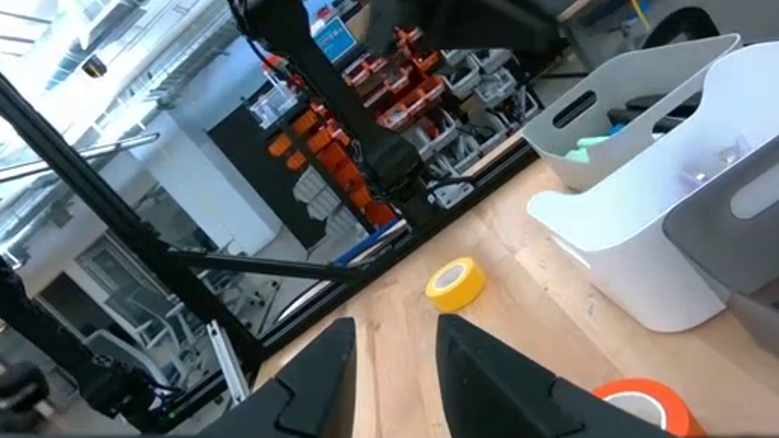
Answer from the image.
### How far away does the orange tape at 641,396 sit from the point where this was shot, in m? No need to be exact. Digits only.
0.25

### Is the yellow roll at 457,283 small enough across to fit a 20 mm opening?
no

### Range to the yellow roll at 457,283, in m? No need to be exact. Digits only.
0.50

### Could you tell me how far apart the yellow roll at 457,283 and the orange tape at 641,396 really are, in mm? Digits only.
252

